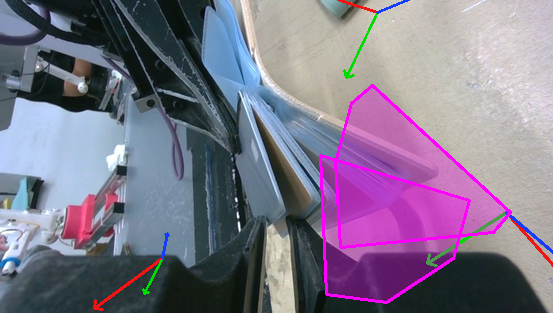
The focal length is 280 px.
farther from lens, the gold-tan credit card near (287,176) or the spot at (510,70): The spot at (510,70).
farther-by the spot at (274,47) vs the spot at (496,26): 0.184 m.
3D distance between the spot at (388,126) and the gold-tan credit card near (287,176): 0.133 m.
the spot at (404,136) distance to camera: 0.212 m.
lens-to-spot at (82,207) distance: 0.960 m.
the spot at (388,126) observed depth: 0.223 m.
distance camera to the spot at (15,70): 1.020 m.
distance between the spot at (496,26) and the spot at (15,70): 1.409 m.
